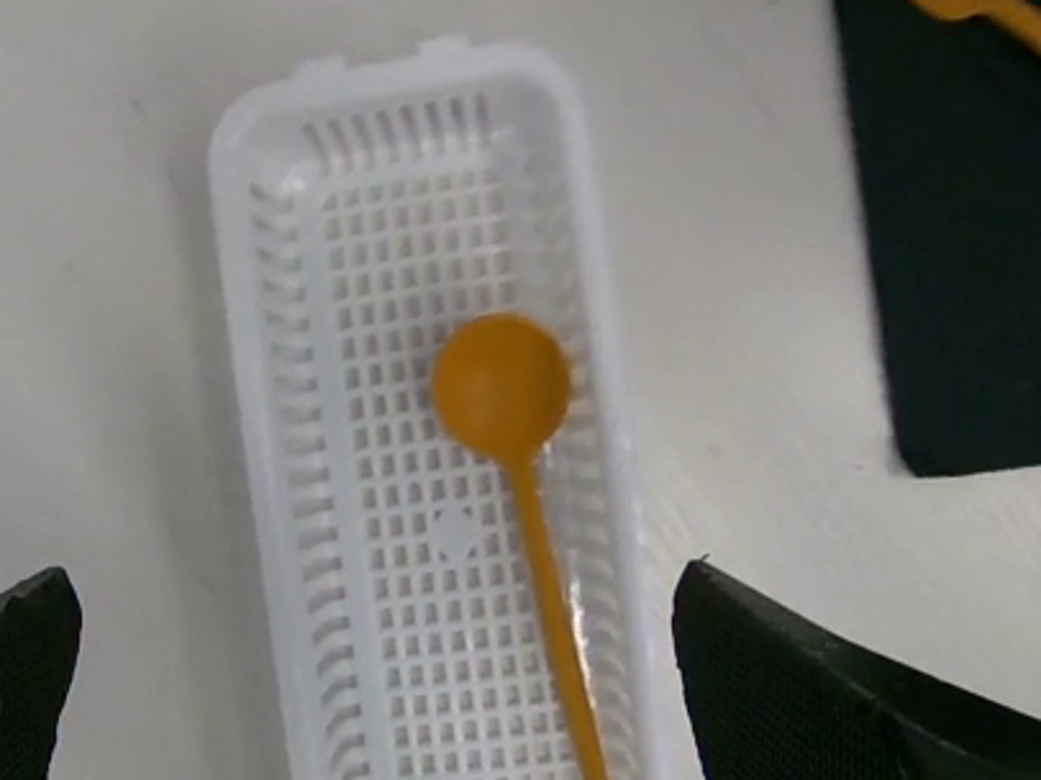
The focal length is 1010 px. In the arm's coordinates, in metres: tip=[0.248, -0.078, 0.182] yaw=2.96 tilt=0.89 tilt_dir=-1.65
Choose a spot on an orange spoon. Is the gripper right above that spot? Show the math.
Orange spoon: at (529, 534)
Going straight down, the gripper lands at: (446, 521)
Error right in the image ≈ 0.026 m
Error up in the image ≈ -0.003 m
Image right, in the arm's axes = (cos(yaw), sin(yaw)) = (cos(2.96), sin(2.96)) = (-0.984, 0.181)
Image up, in the arm's axes = (-sin(yaw), cos(yaw)) = (-0.181, -0.984)
Move = error right * image right + error up * image up = 0.026 * (-0.984, 0.181) + (-0.003) * (-0.181, -0.984) = (-0.025, 0.008) m
Goal = tip + move = (0.248, -0.078) + (-0.025, 0.008) = (0.223, -0.070) m
Distance to move = sqrt((-0.025)^2 + 0.008^2) = 0.026 m
Lined up (within 0.02 m)? 0.026 >= 0.02, so no
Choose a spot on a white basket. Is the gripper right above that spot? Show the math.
White basket: at (285, 611)
Going straight down, the gripper lands at: (446, 521)
Error right in the image ≈ -0.044 m
Error up in the image ≈ -0.024 m
Image right, in the arm's axes = (cos(yaw), sin(yaw)) = (cos(2.96), sin(2.96)) = (-0.984, 0.181)
Image up, in the arm's axes = (-sin(yaw), cos(yaw)) = (-0.181, -0.984)
Move = error right * image right + error up * image up = -0.044 * (-0.984, 0.181) + (-0.024) * (-0.181, -0.984) = (0.048, 0.016) m
Goal = tip + move = (0.248, -0.078) + (0.048, 0.016) = (0.296, -0.062) m
Distance to move = sqrt(0.048^2 + 0.016^2) = 0.051 m
Lined up (within 0.02 m)? 0.051 >= 0.02, so no
